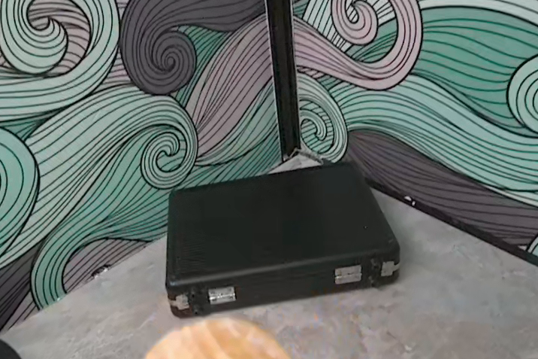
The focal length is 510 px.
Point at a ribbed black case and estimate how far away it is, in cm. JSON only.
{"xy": [282, 235], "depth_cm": 68.9}
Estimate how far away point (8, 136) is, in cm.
67.8
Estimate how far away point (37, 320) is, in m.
0.71
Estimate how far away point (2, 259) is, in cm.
72.5
